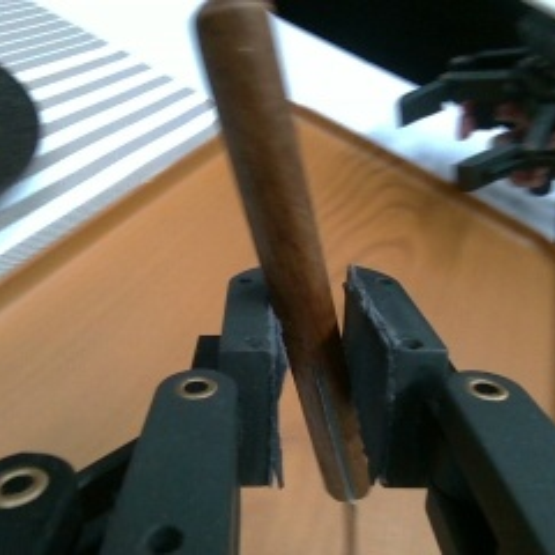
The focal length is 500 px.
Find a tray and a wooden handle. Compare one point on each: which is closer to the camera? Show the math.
Tray: at (33, 373), depth ≈ 20.1 cm
Wooden handle: at (257, 95), depth ≈ 7.5 cm
Depths: 7.5 < 20.1
Closer: wooden handle
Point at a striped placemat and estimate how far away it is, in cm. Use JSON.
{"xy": [123, 121], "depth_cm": 35.3}
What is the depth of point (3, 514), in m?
0.052
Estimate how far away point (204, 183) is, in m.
0.322
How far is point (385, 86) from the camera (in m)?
0.540
